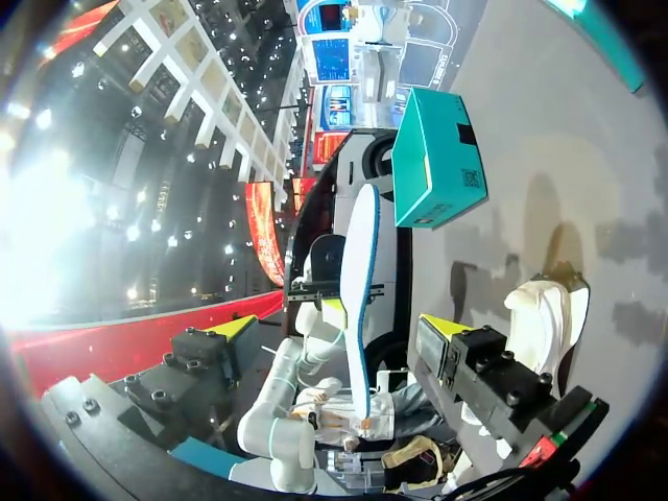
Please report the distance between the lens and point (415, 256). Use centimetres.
Approximately 95.5 cm.
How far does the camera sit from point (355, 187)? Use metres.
Approximately 2.839 m.
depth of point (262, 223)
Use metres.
Approximately 6.788 m.
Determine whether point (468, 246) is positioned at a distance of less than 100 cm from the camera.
Yes.
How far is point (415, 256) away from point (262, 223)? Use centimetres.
Approximately 649.3 cm.
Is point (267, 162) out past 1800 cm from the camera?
No.
